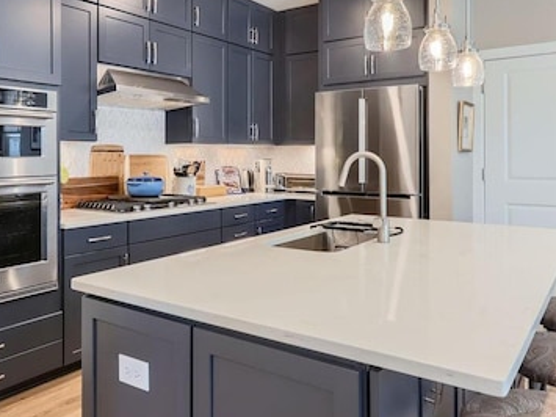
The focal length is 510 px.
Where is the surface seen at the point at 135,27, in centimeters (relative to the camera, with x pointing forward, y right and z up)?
(343, -98, 124)

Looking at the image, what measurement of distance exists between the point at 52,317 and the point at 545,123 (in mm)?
3757

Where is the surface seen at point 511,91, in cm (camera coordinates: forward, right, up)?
(415, 186, 94)

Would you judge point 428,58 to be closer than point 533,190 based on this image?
Yes

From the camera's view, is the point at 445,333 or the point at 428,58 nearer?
the point at 445,333

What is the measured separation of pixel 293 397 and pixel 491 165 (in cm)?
368

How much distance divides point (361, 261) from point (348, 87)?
2.69 m

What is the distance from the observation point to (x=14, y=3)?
2.45 metres

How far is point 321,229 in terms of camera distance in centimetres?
259

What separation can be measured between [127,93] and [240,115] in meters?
1.41

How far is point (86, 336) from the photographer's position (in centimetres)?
153

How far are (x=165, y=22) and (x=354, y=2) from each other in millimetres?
1557

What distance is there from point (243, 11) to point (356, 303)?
378 centimetres

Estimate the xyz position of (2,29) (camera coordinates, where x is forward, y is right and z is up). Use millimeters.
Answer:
(2393, -1335, 869)

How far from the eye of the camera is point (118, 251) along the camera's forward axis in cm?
309

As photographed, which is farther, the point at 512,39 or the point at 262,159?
the point at 262,159

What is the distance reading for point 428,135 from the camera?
3.82 meters

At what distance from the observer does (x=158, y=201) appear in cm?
355

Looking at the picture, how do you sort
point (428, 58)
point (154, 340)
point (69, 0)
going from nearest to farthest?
point (154, 340), point (428, 58), point (69, 0)

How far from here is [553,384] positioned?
1.67 metres

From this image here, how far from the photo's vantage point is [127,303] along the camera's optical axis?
1.42m

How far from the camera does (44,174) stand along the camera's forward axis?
8.62ft

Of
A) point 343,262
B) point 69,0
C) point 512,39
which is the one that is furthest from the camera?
point 512,39
